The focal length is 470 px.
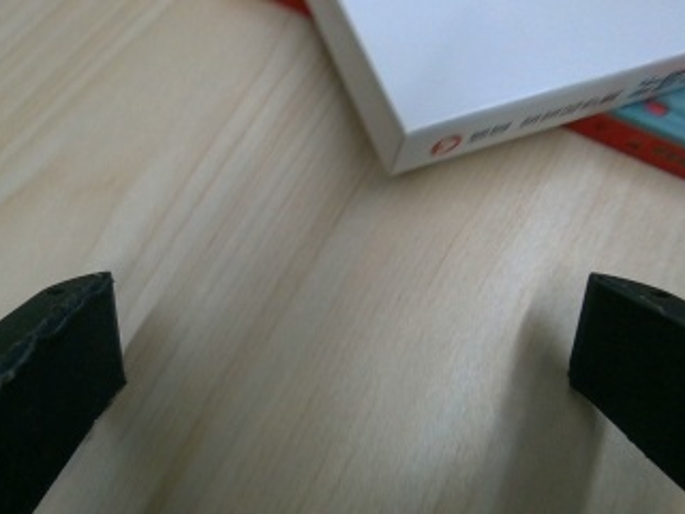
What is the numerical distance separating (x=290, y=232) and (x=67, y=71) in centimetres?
7.6

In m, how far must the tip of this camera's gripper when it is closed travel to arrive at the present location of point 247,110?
0.051

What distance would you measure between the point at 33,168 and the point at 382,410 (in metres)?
0.100

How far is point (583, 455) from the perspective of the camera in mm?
95

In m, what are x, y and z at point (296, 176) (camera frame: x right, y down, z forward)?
(-0.011, -0.019, 0.112)

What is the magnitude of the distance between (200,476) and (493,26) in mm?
109

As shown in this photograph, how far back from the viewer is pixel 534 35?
0.326 feet

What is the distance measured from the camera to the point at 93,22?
12.4cm

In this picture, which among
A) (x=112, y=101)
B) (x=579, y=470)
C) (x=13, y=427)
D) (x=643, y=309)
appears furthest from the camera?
(x=112, y=101)

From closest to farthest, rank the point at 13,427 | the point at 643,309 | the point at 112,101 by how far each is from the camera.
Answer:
the point at 13,427
the point at 643,309
the point at 112,101

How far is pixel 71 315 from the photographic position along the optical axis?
2.54 inches

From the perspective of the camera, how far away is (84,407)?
68 mm

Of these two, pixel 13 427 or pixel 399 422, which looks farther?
pixel 399 422

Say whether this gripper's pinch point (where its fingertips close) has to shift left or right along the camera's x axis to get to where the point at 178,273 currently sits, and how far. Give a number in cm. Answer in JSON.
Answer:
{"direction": "left", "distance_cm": 3.7}

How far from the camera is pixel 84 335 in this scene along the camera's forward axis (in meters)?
0.068

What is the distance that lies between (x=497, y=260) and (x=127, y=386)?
0.279ft

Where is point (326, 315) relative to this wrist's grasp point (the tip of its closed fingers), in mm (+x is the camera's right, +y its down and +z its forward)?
(-4, 5, -13)

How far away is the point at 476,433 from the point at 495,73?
0.236 feet

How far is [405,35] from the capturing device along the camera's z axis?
0.097 m

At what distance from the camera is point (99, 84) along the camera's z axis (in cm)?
11.7

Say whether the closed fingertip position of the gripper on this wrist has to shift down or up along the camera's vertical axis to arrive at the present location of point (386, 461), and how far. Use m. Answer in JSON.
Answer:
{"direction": "down", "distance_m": 0.033}

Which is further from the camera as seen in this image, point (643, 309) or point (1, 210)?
point (1, 210)

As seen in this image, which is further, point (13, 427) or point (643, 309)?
point (643, 309)

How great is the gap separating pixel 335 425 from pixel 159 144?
0.078m

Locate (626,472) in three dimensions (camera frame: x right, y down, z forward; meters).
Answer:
(0.055, 0.042, 0.095)

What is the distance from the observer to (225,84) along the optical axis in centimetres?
12.0

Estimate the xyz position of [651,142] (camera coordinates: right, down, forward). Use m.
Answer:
(0.073, -0.027, 0.115)
